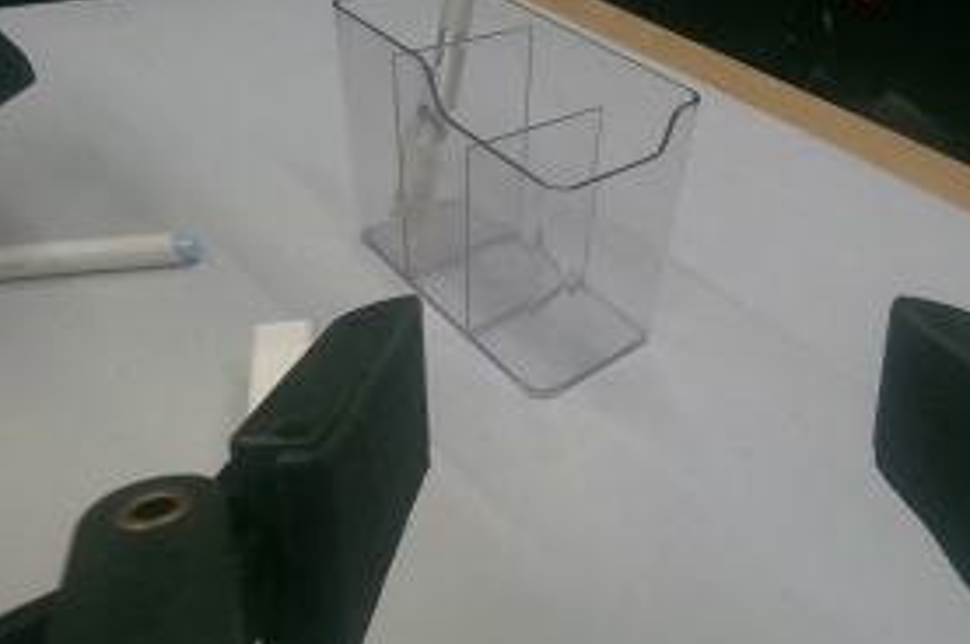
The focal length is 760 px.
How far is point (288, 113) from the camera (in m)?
0.417
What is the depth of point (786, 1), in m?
1.783
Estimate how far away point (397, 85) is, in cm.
25.5
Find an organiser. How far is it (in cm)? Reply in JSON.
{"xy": [548, 257], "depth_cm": 22.9}
